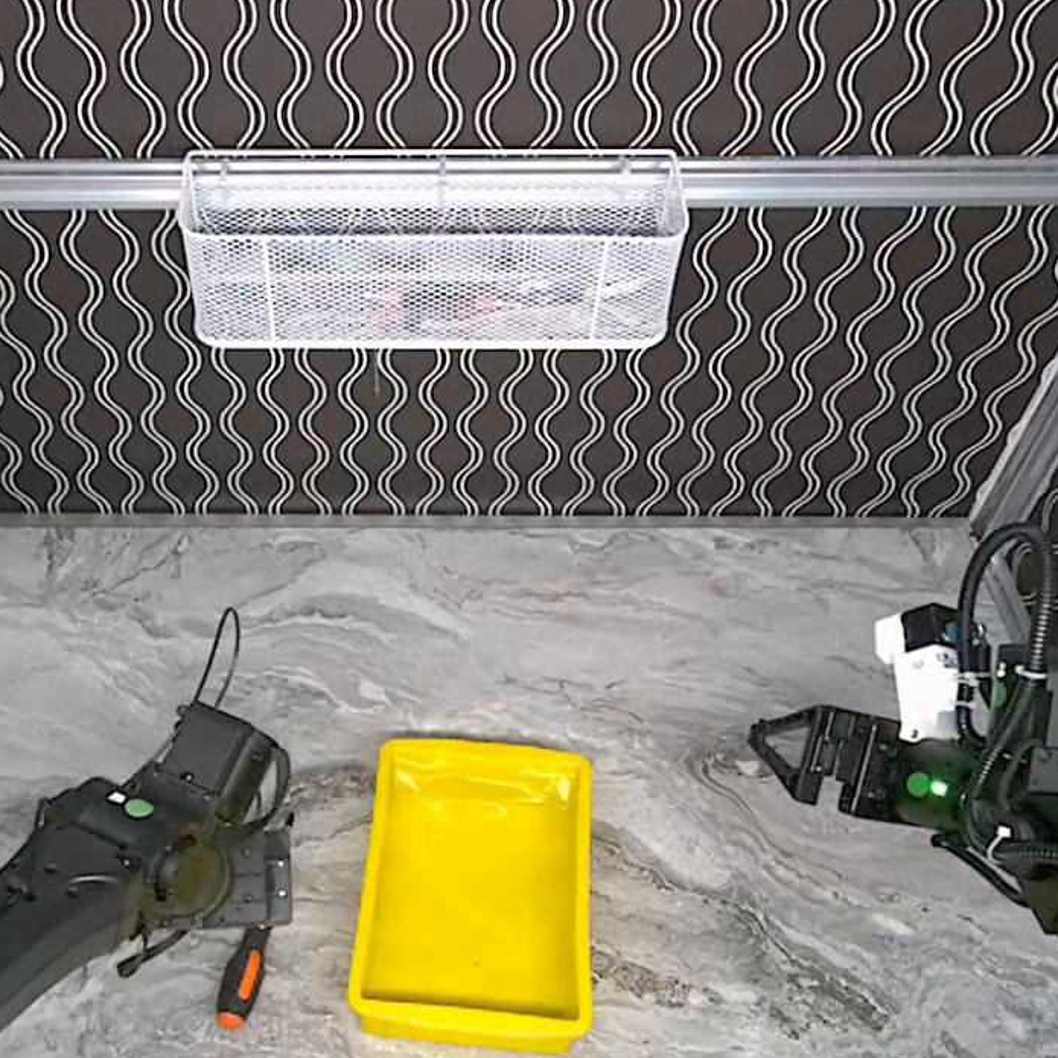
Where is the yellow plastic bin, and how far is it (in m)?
(472, 923), 0.932 m
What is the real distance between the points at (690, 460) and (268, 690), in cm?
50.8
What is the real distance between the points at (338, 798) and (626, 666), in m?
0.318
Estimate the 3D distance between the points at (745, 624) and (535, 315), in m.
0.412
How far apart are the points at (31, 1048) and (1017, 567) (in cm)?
111.3
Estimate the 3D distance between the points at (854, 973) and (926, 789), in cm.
27.5
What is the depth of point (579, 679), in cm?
110.8
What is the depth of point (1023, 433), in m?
1.167
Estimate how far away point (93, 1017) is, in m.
0.893
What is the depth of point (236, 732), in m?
0.693
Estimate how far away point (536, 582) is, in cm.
118.3
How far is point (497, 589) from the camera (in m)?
1.169
